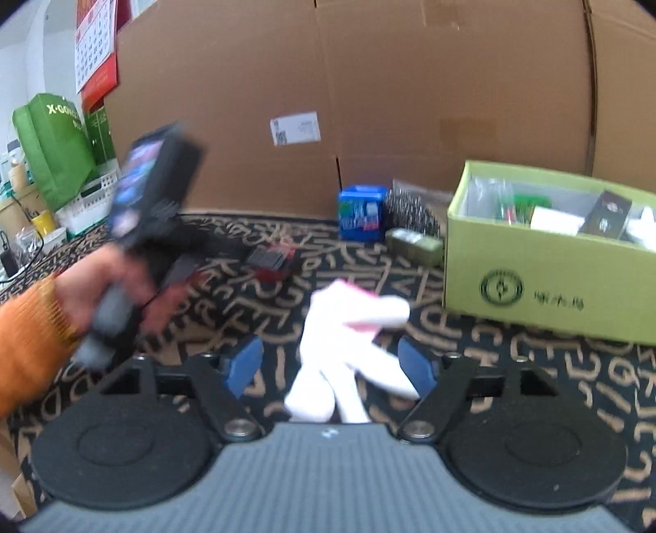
<question>How far off is the spot at (529, 184) from whoever took this picture? (in mm) Number only.</question>
<answer>279</answer>
<question>the spot at (262, 291) further than 200mm from cam</question>
<answer>yes</answer>
<question>Check the photo: how much farther is the spot at (202, 109) than the spot at (317, 358)? (in mm) Number only.</question>
<answer>218</answer>
<question>For this image, is the spot at (251, 137) less than 900mm away from the camera?</question>
<answer>yes</answer>
<question>Who is nearer to the camera, the spot at (323, 119) or the spot at (452, 397)?</question>
<answer>spot at (452, 397)</answer>
